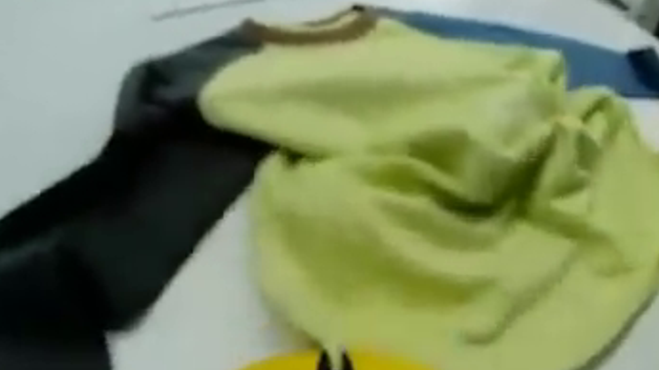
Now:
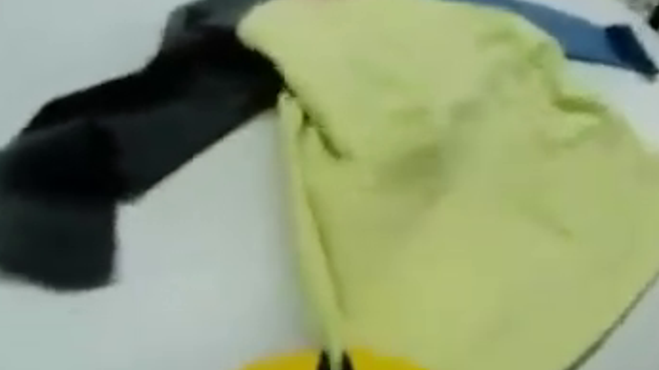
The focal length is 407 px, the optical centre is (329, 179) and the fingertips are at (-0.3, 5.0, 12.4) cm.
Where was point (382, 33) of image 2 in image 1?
[380, 80]
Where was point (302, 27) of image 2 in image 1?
[287, 83]
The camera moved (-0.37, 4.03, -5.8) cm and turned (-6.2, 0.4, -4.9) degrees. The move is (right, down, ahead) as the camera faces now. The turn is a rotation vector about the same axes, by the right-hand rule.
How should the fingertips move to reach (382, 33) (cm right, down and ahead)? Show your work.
In image 1: (380, 80)
Lens distortion: too large to triangulate
Estimated depth ≈ 27.8 cm
Right of the camera ≈ 3.8 cm
Down from the camera ≈ -10.5 cm
From the fingertips = (right, down, depth) - fingertips = (3.8, -10.5, 27.8) - (-0.3, 5.0, 12.4) = (4.1, -15.5, 15.4) cm
Is that point where the fingertips would close? no
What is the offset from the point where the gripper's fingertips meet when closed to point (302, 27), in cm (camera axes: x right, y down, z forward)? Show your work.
In image 1: (287, 83)
Lens distortion: too large to triangulate
Estimated depth ≈ 26.7 cm
Right of the camera ≈ -1.9 cm
Down from the camera ≈ -10.5 cm
From the fingertips = (right, down, depth) - fingertips = (-1.9, -10.5, 26.7) - (-0.3, 5.0, 12.4) = (-1.6, -15.5, 14.3) cm
Is that point where the fingertips would close? no
